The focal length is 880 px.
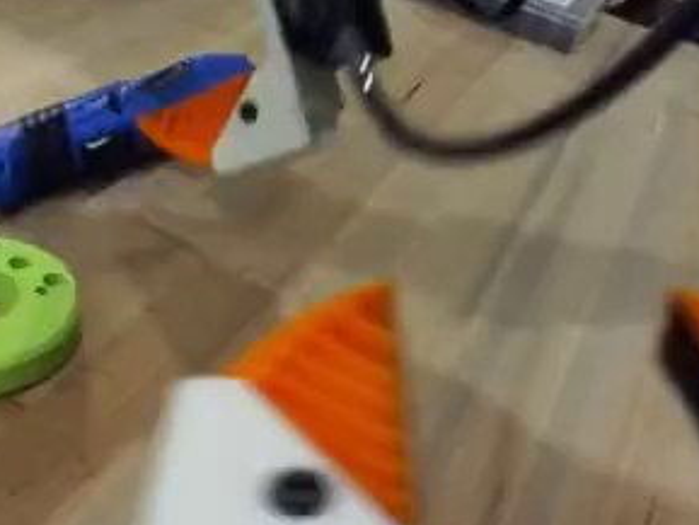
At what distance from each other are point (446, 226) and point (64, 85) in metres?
0.263

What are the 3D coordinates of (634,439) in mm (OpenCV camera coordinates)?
(133, 82, 413)

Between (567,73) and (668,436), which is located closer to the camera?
(668,436)

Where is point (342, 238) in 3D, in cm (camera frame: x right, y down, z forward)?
(-0.4, -1.3, 49.5)

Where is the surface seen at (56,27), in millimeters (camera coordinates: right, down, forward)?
(-211, -169, 635)

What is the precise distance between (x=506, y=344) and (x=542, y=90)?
1.098 feet

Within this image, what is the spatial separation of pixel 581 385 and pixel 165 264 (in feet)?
0.709

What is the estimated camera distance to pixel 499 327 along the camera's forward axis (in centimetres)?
45.9

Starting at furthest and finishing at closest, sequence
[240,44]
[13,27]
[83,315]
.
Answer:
1. [240,44]
2. [13,27]
3. [83,315]

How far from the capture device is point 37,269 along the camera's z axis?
1.280 ft

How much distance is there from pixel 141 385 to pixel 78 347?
3.6 cm

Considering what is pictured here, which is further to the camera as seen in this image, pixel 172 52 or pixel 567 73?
pixel 567 73

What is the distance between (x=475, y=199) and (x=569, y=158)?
0.370ft

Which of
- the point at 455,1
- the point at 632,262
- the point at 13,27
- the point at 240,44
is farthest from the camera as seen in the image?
the point at 455,1

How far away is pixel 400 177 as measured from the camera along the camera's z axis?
1.848 ft

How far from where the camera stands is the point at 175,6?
0.710 metres

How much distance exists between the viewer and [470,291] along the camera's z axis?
0.480 metres

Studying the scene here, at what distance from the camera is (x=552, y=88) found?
2.391ft

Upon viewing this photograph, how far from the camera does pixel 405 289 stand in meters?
0.469

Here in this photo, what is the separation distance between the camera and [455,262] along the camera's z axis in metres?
0.501

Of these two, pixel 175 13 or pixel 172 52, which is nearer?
pixel 172 52

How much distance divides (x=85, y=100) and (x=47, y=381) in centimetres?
18.2

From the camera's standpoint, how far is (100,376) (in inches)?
14.76
